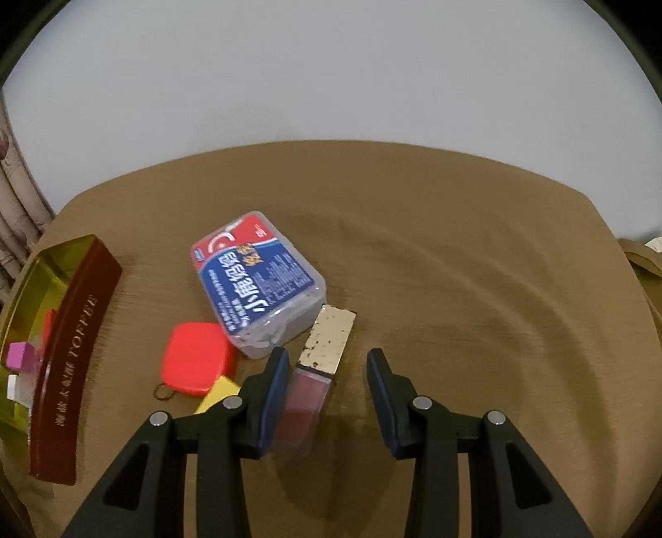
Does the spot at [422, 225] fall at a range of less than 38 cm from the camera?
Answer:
yes
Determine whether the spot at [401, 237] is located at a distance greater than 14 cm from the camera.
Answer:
yes
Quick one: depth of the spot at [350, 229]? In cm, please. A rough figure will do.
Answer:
21 cm
